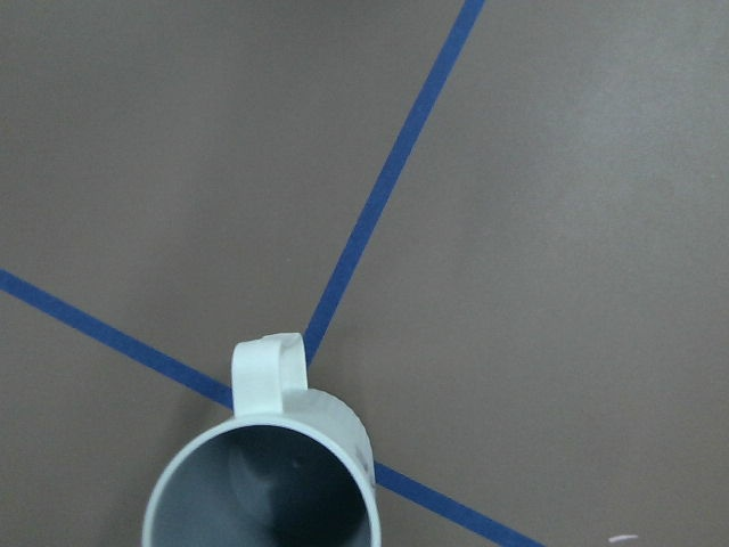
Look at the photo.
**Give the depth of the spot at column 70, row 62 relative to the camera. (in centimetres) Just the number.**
29.1

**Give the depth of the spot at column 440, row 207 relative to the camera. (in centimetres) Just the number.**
28.3

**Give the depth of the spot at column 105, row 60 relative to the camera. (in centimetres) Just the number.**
29.0

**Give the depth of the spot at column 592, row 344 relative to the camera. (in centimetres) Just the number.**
27.6

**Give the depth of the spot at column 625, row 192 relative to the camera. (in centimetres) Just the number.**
28.2

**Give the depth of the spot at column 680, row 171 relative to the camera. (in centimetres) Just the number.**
28.2

